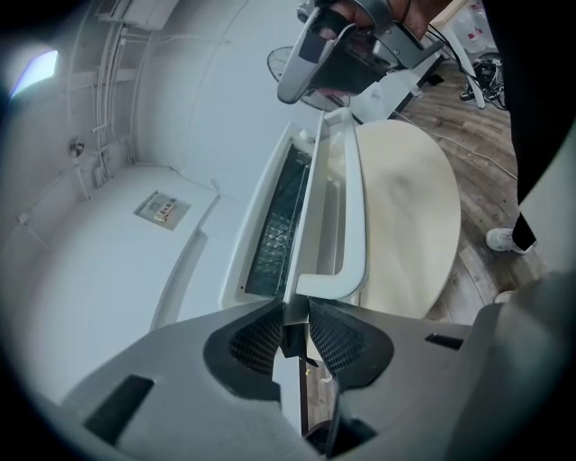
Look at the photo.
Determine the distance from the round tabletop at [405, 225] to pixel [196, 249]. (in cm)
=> About 169.3 centimeters, straight-line.
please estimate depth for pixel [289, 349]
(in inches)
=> 15.6 inches, roughly.
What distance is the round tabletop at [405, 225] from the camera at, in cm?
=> Estimated at 24.3 centimeters.
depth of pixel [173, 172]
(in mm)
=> It's 1561 millimeters away.
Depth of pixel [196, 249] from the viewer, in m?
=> That's 1.316 meters.
